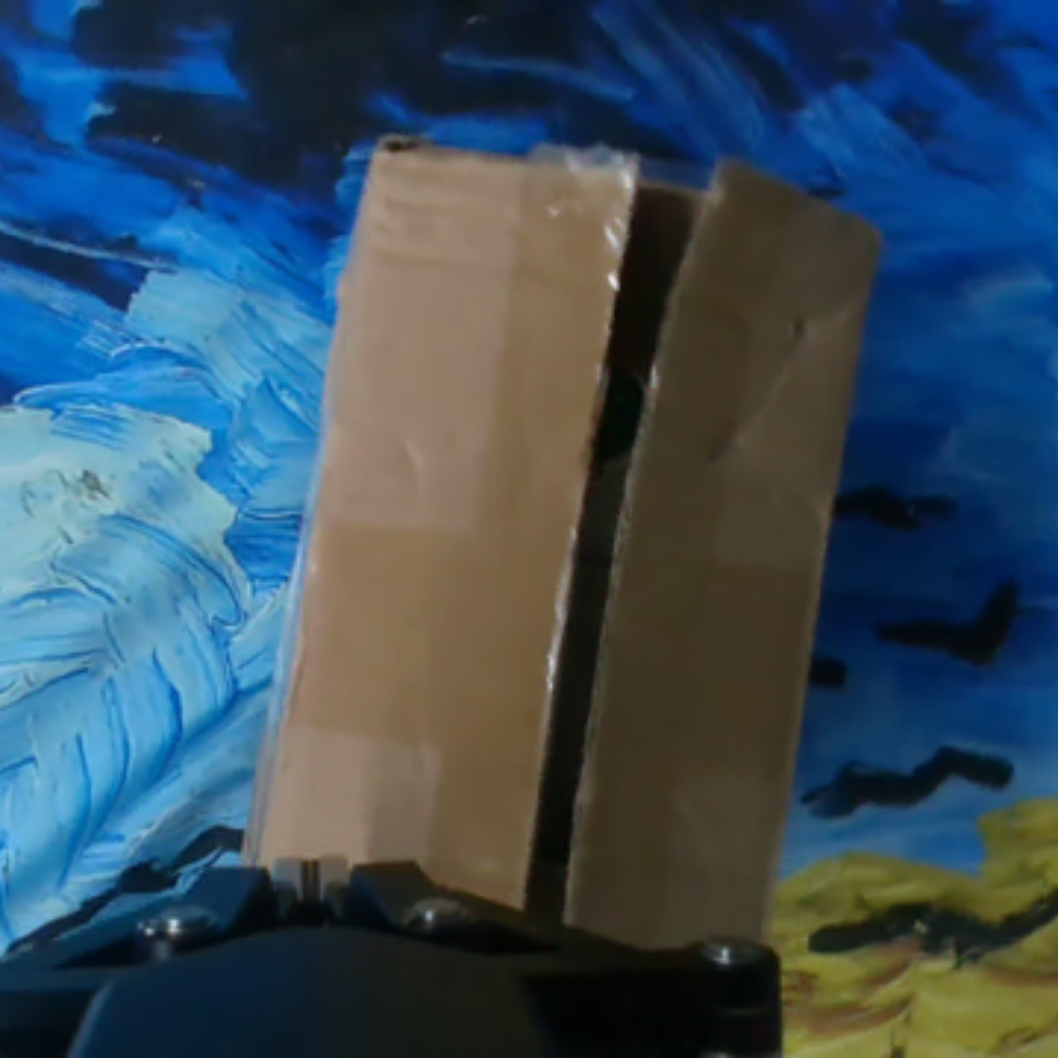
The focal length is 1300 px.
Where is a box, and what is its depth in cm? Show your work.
Pixel: (598, 339)
Endpoints: (315, 492), (817, 576)
Apparent span = sqrt((817 - 315)**2 + (576 - 492)**2) = 509 px
Actual span ~ 11.0 cm
Depth = focal length * actual span / apparent span = 1300 * 11.0 / 509 = 28.1 cm
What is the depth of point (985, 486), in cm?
43.5
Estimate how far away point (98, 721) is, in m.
0.421
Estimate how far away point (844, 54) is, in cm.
43.2
